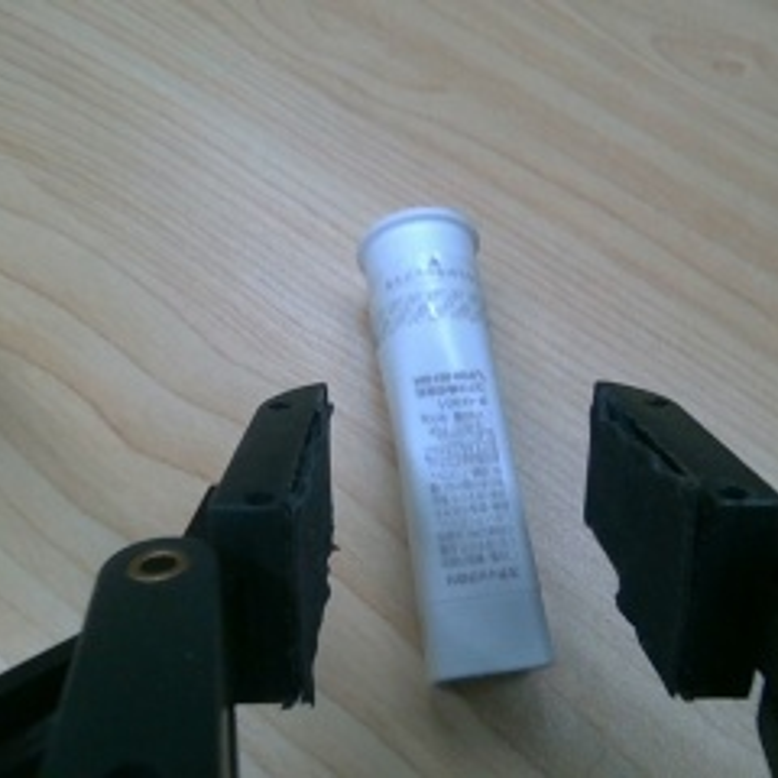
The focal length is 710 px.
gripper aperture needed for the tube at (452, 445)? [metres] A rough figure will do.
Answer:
0.02
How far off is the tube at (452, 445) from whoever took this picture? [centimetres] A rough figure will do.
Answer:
12
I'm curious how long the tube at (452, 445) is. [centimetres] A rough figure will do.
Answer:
9
